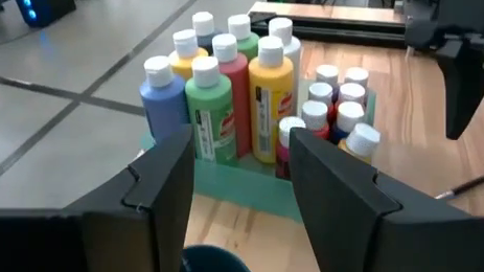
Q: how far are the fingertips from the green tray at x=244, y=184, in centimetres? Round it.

Roughly 27 centimetres

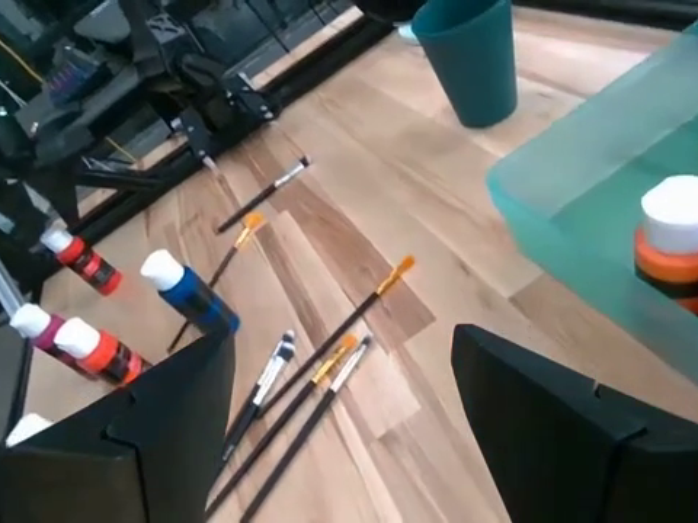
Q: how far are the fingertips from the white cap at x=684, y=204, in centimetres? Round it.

Roughly 17 centimetres

